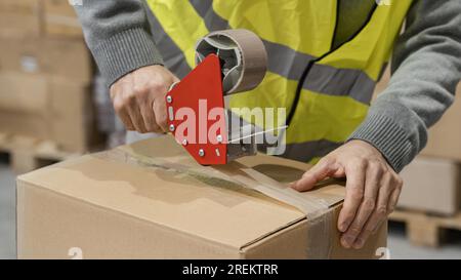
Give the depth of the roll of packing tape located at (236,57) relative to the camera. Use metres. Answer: 1.833
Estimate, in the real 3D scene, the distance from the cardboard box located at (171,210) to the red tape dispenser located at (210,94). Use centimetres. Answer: 18.4
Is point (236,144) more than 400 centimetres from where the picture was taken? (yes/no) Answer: no
